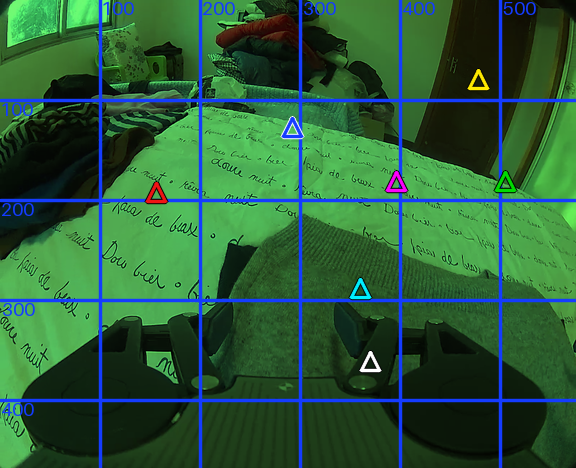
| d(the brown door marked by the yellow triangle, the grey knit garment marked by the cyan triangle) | 2610mm. |
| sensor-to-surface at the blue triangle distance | 540mm. |
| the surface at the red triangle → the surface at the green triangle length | 2818mm. |
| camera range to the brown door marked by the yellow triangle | 1575mm. |
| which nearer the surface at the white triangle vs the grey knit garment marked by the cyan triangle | The surface at the white triangle. |
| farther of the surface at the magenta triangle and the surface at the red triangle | The surface at the magenta triangle. |
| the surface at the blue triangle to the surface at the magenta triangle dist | 253mm. |
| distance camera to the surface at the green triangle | 1873mm. |
